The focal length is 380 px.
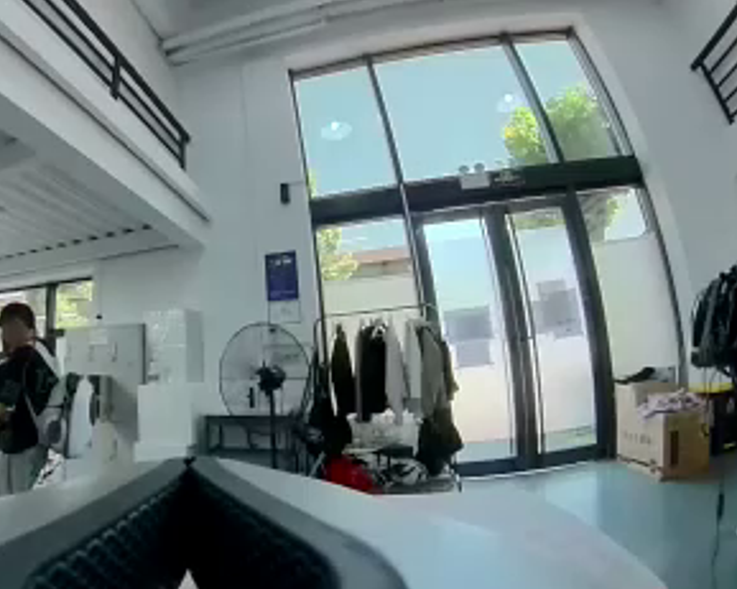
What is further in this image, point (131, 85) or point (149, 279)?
point (149, 279)

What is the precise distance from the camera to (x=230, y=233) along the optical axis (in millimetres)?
3400

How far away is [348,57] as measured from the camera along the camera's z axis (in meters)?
3.981

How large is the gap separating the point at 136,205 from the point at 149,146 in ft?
1.480

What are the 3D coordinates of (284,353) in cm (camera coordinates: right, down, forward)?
(-68.3, 50.1, 320.5)

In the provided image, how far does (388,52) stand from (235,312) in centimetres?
329.9

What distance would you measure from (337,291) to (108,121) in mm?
2430

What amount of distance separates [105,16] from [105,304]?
2.824 metres

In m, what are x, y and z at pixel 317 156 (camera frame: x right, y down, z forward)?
(-0.457, -1.399, 3.816)

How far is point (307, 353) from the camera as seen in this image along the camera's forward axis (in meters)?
3.225

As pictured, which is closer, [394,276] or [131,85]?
[131,85]

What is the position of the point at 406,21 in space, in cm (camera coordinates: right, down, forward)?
(62.3, -287.0, 381.1)

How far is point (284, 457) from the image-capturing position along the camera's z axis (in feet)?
9.416

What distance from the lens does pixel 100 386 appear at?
2.684 metres

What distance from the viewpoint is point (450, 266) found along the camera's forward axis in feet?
12.352

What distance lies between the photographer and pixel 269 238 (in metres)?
3.409

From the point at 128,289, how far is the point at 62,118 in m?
2.170

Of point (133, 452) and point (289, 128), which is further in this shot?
point (289, 128)

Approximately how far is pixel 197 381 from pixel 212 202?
5.679 feet

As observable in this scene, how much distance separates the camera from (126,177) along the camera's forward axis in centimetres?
209.1

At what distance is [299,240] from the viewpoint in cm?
342.0
